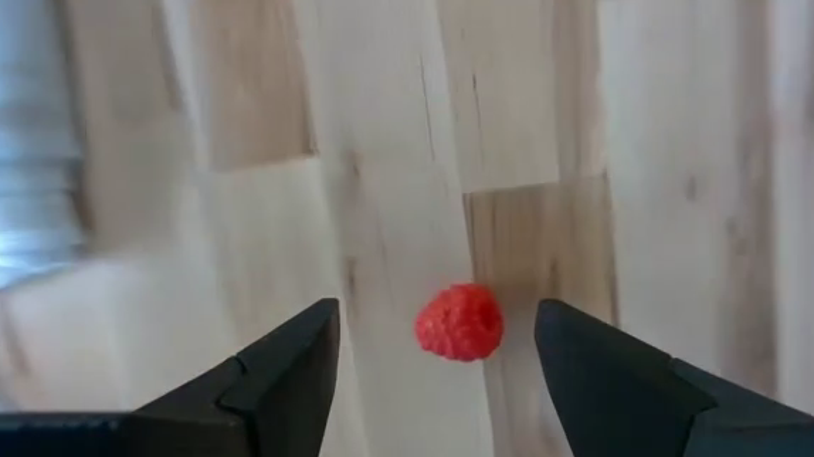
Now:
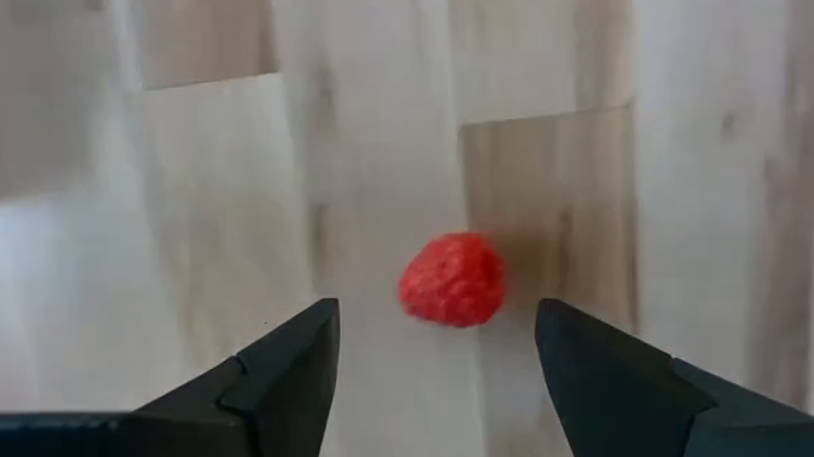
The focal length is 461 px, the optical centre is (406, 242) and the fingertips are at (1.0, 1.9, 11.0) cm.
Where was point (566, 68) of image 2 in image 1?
[550, 146]
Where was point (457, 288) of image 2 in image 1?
[459, 333]
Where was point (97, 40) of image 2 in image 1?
[177, 135]
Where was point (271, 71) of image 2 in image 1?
[310, 154]
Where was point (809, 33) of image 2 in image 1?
[755, 111]
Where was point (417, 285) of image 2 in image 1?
[430, 328]
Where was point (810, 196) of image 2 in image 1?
[768, 249]
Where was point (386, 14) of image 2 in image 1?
[401, 105]
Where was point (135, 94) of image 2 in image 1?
[206, 174]
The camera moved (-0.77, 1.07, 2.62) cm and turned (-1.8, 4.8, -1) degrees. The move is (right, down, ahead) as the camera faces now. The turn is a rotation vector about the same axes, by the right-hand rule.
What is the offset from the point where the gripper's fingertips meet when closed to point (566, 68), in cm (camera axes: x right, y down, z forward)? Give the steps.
In image 1: (550, 146)
Lens distortion: small
Corrected for the turn = (550, 146) rotated by (1.8, -4.8, 1) degrees = (511, 135)
Disparity in y = 135 - 68 = 67 px
Pixels from centre = 135 - 242 = -107 px
Depth = (focal length * move down - pixels from centre * move ahead) / disparity = (461 * 1.07 - (-107) * 2.62) / 67 = (493.27 - (-280.34)) / 67 = 773.61 / 67 = 11.5 cm
Right of the camera = (x - centre x) * depth / focal length = (566 - 406) * 11.5 / 461 = 4.0 cm
Down from the camera = (y - centre y) * depth / focal length = (68 - 242) * 11.5 / 461 = -4.3 cm
Offset = (right, down, depth) - fingertips = (4.0, -4.3, 11.5) - (1.0, 1.9, 11.0) = (3.0, -6.2, 0.5) cm
Between the fingers? no
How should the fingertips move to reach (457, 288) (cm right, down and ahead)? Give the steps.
In image 1: (459, 333)
Lens distortion: small
Corrected for the turn = (459, 333) rotated by (1.8, -4.8, 1) degrees = (419, 318)
Disparity in x = 419 - 457 = -38 px
Pixels from centre = 419 - 406 = 13 px
Depth = (focal length * move right - pixels from centre * move ahead) / disparity = (461 * (-0.77) - 13 * 2.62) / (-38) = (-354.97 - 34.06) / (-38) = -389.03 / (-38) = 10.2 cm
Right of the camera = (x - centre x) * depth / focal length = (457 - 406) * 10.2 / 461 = 1.1 cm
Down from the camera = (y - centre y) * depth / focal length = (288 - 242) * 10.2 / 461 = 1.0 cm
Offset = (right, down, depth) - fingertips = (1.1, 1.0, 10.2) - (1.0, 1.9, 11.0) = (0.1, -0.9, -0.8) cm
Between the fingers? maybe
